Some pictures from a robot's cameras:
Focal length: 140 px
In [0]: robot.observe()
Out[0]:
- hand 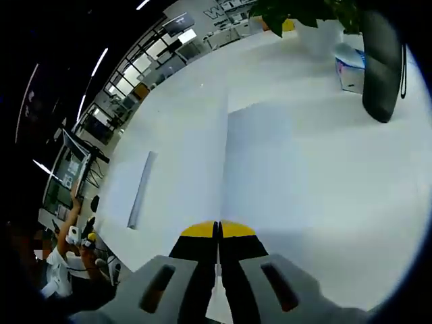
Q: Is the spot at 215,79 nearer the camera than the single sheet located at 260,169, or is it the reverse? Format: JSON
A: {"answer": "single sheet located at 260,169"}
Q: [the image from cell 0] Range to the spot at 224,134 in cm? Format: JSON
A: {"answer_cm": 26.9}
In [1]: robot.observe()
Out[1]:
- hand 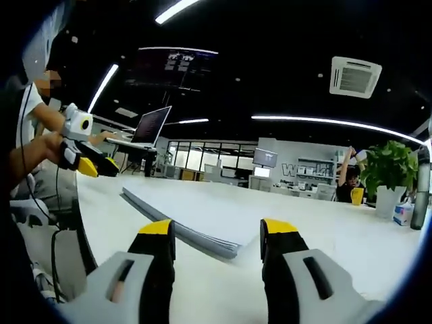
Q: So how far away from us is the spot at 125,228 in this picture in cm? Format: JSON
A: {"answer_cm": 13.9}
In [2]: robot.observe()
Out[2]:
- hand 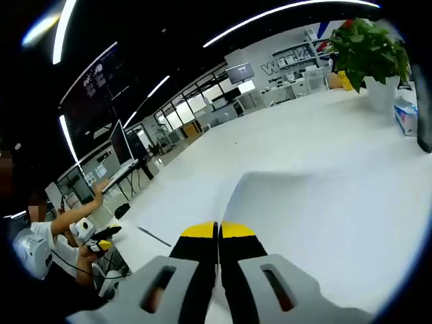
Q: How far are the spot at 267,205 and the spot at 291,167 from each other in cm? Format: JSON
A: {"answer_cm": 11.7}
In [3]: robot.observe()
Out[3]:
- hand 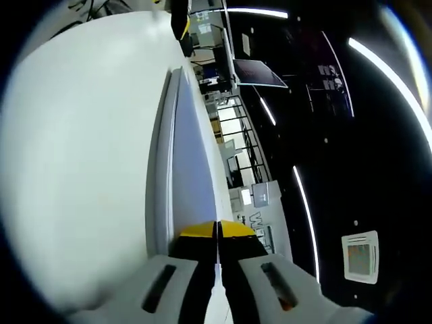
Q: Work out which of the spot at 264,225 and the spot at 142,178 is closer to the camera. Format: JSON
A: {"answer": "spot at 142,178"}
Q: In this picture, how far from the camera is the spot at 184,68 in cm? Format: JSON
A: {"answer_cm": 31.4}
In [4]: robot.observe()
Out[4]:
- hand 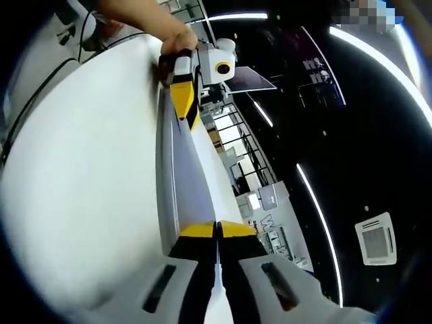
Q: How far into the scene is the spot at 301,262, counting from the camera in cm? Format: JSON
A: {"answer_cm": 341.7}
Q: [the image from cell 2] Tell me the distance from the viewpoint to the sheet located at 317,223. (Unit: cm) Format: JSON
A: {"answer_cm": 15.0}
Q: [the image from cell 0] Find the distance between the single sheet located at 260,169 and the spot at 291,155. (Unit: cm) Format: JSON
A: {"answer_cm": 4.9}
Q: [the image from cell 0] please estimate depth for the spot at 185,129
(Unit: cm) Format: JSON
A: {"answer_cm": 36.1}
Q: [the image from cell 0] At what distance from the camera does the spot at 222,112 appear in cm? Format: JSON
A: {"answer_cm": 31.0}
